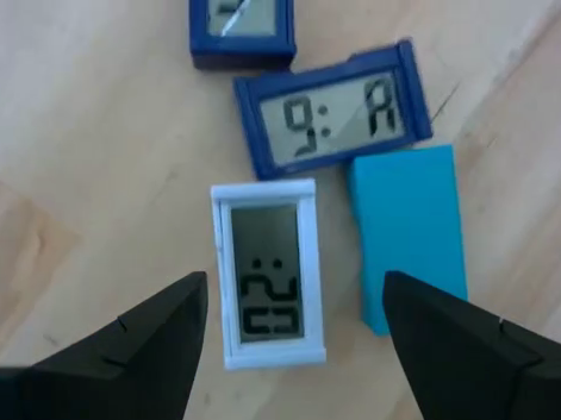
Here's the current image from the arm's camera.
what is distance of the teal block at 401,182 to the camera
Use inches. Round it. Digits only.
5
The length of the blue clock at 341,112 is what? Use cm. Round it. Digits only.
6
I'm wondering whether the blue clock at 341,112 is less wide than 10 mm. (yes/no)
No
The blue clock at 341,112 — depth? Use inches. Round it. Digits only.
5
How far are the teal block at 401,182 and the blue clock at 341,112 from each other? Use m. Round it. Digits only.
0.03
